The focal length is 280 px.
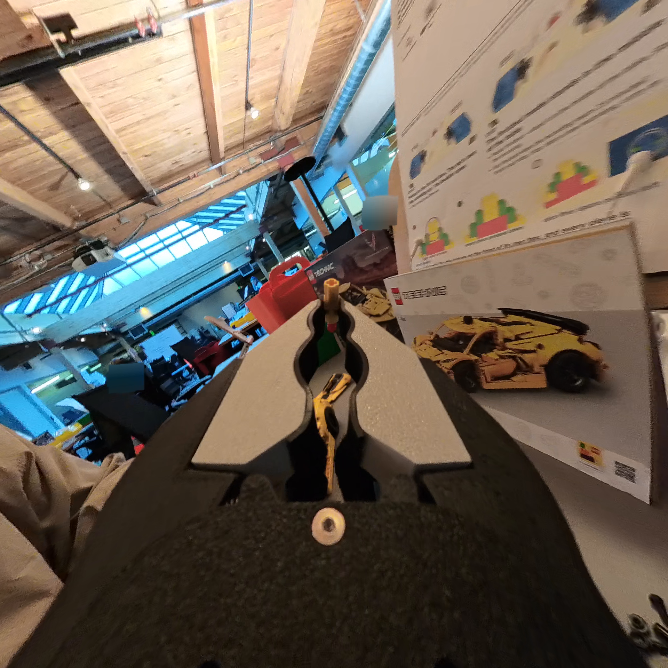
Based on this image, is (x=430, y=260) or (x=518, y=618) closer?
(x=518, y=618)

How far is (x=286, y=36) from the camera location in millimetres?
3473

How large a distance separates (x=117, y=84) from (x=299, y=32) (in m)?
2.110

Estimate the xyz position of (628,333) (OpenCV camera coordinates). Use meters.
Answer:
(0.191, -0.001, 0.182)

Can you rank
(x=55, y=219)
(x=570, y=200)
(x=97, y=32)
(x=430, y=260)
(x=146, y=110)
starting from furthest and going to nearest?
1. (x=55, y=219)
2. (x=146, y=110)
3. (x=97, y=32)
4. (x=430, y=260)
5. (x=570, y=200)

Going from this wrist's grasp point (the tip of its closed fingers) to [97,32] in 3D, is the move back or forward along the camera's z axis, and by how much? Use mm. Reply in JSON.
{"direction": "forward", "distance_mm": 1799}

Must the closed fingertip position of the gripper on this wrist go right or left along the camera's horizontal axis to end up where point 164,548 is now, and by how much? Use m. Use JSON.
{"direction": "left", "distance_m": 0.027}

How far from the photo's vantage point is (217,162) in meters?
4.824

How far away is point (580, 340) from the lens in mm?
209

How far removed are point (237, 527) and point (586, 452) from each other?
29.2cm

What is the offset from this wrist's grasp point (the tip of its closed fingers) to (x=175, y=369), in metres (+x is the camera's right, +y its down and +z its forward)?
(-2.646, 0.606, 4.538)

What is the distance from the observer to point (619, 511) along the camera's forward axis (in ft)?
0.656

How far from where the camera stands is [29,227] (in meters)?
4.006

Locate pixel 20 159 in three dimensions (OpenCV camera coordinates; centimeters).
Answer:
(-336.1, -187.0, 300.4)

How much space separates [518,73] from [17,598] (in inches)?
28.09

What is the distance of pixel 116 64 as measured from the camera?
264.5 centimetres

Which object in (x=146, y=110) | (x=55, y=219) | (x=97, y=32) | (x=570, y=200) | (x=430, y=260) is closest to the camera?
(x=570, y=200)

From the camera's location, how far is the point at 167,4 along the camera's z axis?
2.427 m

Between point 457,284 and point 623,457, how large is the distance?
184mm

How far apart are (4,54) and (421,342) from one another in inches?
149.51

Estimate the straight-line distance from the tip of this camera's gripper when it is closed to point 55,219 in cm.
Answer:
536.7

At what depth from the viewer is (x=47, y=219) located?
142.43 inches

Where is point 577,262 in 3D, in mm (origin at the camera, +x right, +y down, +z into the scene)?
(165, -49, 190)

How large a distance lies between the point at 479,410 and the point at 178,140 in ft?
17.736

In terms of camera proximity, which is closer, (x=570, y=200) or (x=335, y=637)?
(x=335, y=637)

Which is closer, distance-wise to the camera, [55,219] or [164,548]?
[164,548]

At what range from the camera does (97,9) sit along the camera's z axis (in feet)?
7.153
